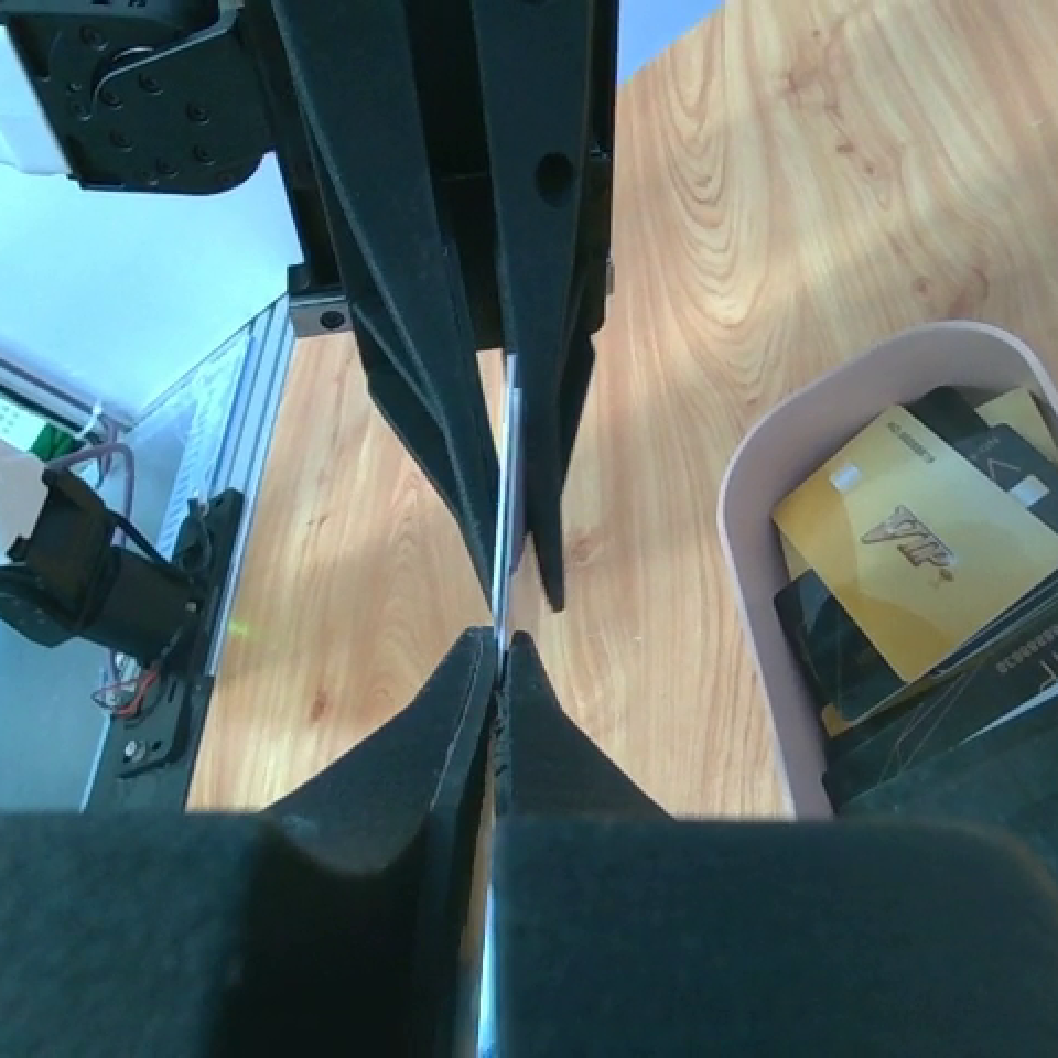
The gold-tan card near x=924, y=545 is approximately 53 mm in width.
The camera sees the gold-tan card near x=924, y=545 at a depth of 269 mm.
